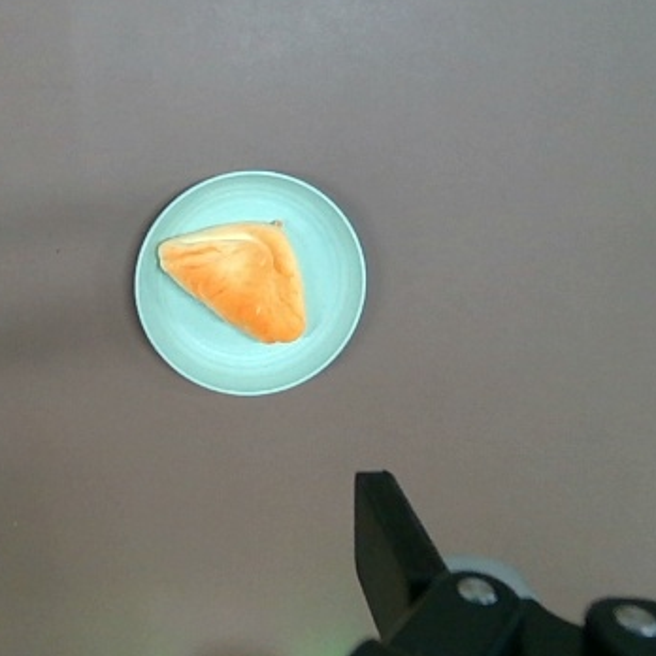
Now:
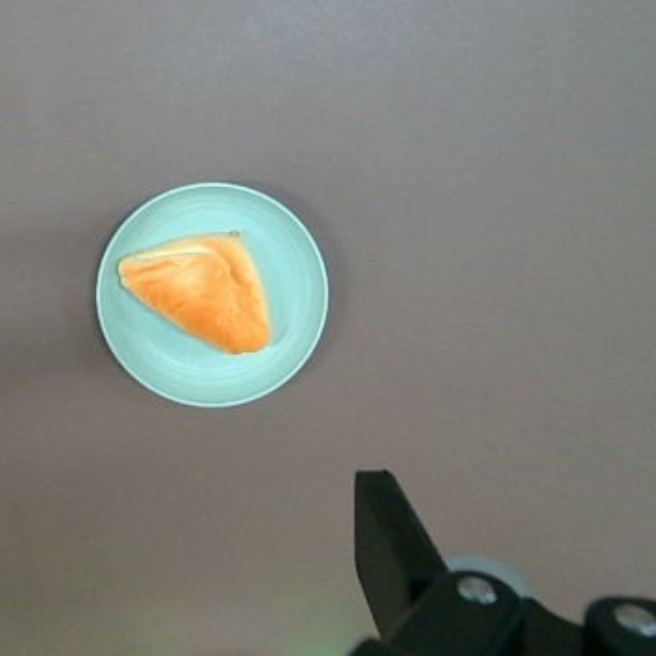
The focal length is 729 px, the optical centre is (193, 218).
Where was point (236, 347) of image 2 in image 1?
[271, 337]
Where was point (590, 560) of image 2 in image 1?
[590, 560]
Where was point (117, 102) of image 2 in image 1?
[169, 84]
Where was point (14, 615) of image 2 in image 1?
[21, 597]
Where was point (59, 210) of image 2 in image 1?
[101, 188]
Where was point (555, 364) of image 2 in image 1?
[573, 369]
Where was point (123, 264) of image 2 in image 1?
[164, 248]
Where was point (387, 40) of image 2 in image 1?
[439, 42]
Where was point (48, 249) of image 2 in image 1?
[86, 228]
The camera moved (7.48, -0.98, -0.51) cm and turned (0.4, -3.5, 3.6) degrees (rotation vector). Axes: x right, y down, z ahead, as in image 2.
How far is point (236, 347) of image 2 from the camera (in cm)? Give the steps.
Match in image 1: (271, 337)
Lens distortion: small
With the camera's turn undone = (271, 337) rotated by (-0.4, 3.5, -3.6) degrees = (324, 337)
Disparity in x = 324 - 236 = 88 px
Pixels from centre = 324 - 193 = 131 px
Depth = (focal length · move right - pixels from centre · move ahead) / disparity = (729 · 7.48 - 131 · (-0.51)) / 88 = (5452.92 - (-66.81)) / 88 = 5519.73 / 88 = 62.7 cm
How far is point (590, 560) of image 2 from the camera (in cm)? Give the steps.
Match in image 1: (590, 560)
Lens distortion: small
With the camera's turn undone = (590, 560) rotated by (-0.4, 3.5, -3.6) degrees = (673, 551)
Disparity in x = 673 - 590 = 83 px
Pixels from centre = 673 - 193 = 480 px
Depth = (focal length · move right - pixels from centre · move ahead) / disparity = (729 · 7.48 - 480 · (-0.51)) / 83 = (5452.92 - (-244.8)) / 83 = 5697.72 / 83 = 68.6 cm
